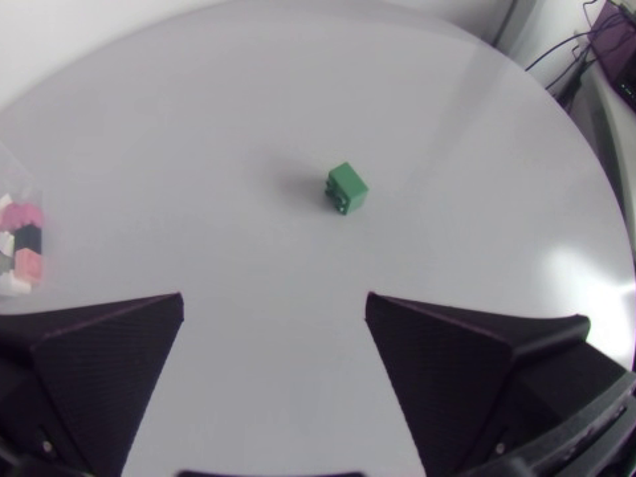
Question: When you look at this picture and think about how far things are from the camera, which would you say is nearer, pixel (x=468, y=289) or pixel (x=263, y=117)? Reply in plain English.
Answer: Between pixel (x=468, y=289) and pixel (x=263, y=117), the one closer to the camera is pixel (x=468, y=289).

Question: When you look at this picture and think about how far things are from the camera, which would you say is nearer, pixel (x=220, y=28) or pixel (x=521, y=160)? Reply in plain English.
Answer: Between pixel (x=220, y=28) and pixel (x=521, y=160), the one closer to the camera is pixel (x=521, y=160).

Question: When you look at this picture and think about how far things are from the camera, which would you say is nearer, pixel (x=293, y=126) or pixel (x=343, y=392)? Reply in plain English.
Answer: Between pixel (x=293, y=126) and pixel (x=343, y=392), the one closer to the camera is pixel (x=343, y=392).

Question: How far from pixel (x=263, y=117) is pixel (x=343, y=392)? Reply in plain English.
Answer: The estimated distance from pixel (x=263, y=117) to pixel (x=343, y=392) is 275 mm.

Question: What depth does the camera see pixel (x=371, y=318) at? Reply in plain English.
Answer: From the viewpoint of this photo, pixel (x=371, y=318) is 116 mm away.

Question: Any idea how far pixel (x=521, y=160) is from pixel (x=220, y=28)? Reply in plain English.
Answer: Taking depth into account, pixel (x=521, y=160) and pixel (x=220, y=28) are 453 mm apart.

